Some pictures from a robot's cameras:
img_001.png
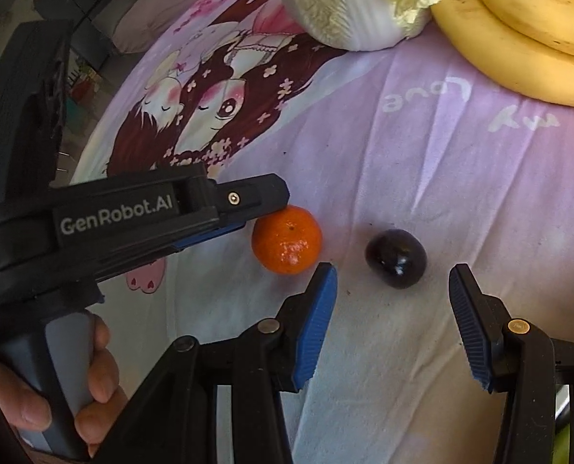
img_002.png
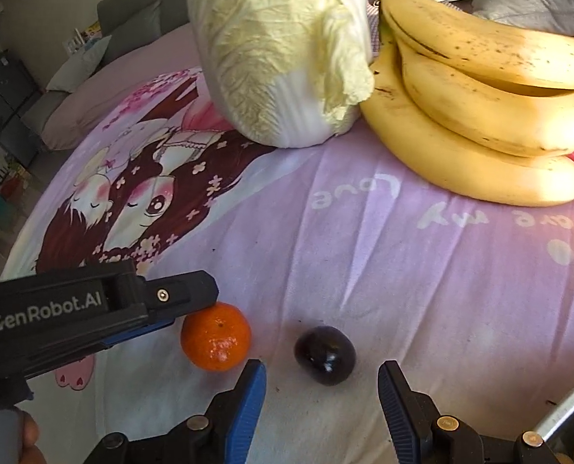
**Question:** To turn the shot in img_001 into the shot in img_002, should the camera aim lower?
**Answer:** no

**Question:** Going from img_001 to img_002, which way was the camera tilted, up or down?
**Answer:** up

